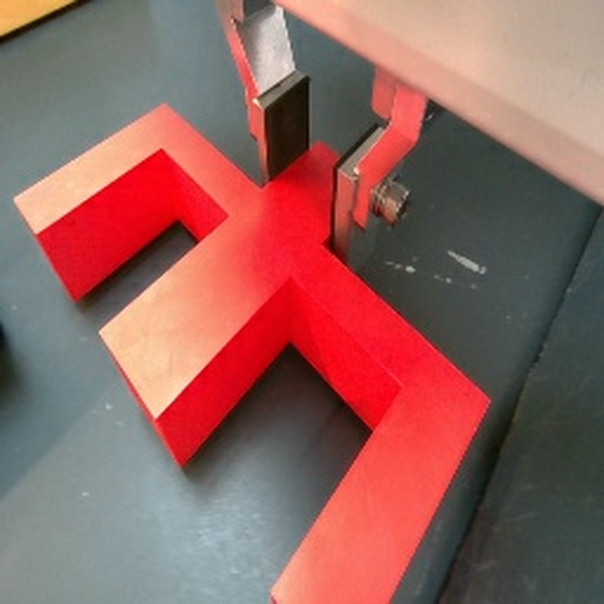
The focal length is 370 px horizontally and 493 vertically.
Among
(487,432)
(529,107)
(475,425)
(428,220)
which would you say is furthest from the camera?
(428,220)

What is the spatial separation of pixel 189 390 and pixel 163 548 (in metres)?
0.04

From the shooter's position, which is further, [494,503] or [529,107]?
[494,503]

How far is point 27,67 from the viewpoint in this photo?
0.24 m

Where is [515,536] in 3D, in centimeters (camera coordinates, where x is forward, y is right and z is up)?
(10.3, 6.2, -5.0)

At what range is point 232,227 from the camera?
0.13 meters

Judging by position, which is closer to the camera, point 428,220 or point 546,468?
point 546,468

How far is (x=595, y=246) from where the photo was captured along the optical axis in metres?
0.16

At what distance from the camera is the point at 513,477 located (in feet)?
0.37

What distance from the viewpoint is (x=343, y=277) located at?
12.5 centimetres

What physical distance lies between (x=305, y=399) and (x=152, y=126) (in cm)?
11.0

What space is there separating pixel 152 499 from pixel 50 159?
15.9cm

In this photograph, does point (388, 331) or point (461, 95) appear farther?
point (388, 331)

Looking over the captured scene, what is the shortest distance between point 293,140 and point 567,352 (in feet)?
0.39

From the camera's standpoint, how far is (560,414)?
11.9 centimetres

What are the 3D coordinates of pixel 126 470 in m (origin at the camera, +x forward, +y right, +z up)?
(0.126, -0.059, -0.044)

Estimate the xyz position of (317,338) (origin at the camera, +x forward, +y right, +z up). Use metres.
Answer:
(0.130, 0.008, -0.010)

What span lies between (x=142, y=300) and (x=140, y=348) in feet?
0.04

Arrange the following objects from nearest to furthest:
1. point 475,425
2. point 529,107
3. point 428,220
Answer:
point 529,107 → point 475,425 → point 428,220

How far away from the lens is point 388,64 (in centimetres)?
7.8

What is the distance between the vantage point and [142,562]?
11.4 cm

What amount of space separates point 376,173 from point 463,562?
90 millimetres

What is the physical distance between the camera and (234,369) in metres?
0.12
